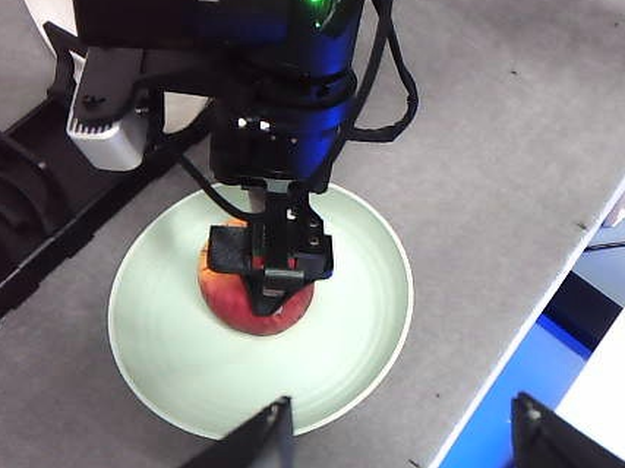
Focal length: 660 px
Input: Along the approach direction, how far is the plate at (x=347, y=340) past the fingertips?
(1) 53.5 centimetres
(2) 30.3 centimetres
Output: 2
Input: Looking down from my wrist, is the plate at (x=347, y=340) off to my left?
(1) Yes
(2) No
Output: 1
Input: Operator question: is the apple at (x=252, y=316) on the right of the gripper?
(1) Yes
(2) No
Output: 2
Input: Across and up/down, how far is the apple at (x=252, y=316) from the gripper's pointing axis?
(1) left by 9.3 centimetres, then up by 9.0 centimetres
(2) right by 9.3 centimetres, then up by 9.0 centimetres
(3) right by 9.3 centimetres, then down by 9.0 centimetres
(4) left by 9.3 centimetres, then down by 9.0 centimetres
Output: 4
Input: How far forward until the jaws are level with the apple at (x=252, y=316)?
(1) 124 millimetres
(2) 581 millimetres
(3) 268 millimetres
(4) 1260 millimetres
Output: 3
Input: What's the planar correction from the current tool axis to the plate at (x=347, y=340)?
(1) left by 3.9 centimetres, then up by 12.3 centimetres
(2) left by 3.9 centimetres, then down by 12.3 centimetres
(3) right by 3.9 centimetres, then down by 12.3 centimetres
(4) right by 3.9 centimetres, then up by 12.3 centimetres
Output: 2
